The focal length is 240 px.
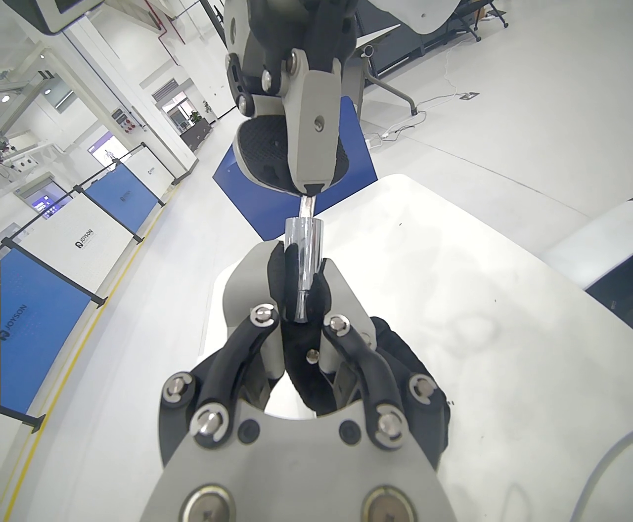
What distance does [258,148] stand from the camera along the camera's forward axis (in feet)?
0.363

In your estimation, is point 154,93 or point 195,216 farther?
point 154,93

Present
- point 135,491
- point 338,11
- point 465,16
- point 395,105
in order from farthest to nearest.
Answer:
point 465,16, point 395,105, point 135,491, point 338,11

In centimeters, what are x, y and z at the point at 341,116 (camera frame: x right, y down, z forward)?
(9.5, -36.6, 57.1)

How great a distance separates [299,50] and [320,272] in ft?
0.296

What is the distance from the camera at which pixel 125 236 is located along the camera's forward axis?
370.7cm

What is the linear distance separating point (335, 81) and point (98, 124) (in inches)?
272.00

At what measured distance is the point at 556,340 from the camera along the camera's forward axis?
0.241m

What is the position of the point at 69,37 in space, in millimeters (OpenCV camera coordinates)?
(-3815, -3731, 3269)

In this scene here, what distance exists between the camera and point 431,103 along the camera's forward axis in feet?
7.192

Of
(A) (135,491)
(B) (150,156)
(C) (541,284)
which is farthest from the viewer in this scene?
(B) (150,156)

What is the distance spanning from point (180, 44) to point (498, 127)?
7.227 meters

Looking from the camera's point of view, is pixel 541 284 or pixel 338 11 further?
pixel 541 284

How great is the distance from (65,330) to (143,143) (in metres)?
4.469

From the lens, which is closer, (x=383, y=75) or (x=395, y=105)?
(x=395, y=105)

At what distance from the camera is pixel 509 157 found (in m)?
1.294

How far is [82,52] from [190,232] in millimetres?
3951

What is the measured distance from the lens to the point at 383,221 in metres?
0.519

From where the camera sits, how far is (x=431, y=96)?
7.516 ft

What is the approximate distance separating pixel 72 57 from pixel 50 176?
2191 mm

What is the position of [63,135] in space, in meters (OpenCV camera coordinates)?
(-4.999, -2.708, 4.489)

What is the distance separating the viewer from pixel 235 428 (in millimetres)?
60

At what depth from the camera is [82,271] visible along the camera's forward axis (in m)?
2.838
